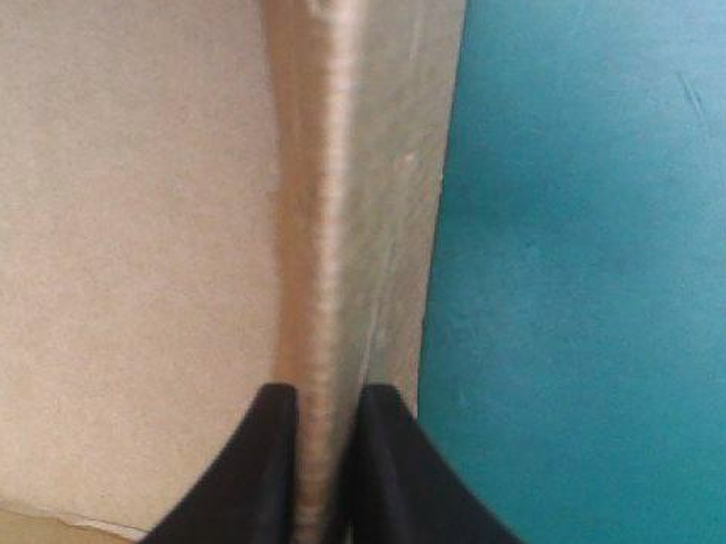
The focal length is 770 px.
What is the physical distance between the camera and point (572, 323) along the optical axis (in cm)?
18.9

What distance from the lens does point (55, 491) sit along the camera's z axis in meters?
0.243

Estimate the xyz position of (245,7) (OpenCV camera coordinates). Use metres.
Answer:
(-0.028, -0.064, 0.182)

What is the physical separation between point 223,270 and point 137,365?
0.042m

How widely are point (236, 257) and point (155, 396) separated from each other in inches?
2.05

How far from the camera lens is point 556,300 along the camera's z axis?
0.188m

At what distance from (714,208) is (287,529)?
12.4cm

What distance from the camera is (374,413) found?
107 millimetres

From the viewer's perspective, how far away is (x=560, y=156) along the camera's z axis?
177 millimetres

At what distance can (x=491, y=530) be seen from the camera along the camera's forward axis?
0.082 meters

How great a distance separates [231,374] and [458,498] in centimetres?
13.5

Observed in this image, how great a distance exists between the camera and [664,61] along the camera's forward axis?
0.548 ft

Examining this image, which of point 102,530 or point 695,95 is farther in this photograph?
point 102,530

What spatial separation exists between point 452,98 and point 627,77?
0.037 metres

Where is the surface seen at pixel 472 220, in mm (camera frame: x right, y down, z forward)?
(26, -12, 186)

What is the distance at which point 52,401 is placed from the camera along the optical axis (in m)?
0.233

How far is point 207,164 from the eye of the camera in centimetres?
19.8

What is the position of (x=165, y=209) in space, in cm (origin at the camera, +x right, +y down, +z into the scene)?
(-5.3, -1.7, 20.5)

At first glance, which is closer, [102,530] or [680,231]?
[680,231]

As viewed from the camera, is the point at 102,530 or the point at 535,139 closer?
the point at 535,139
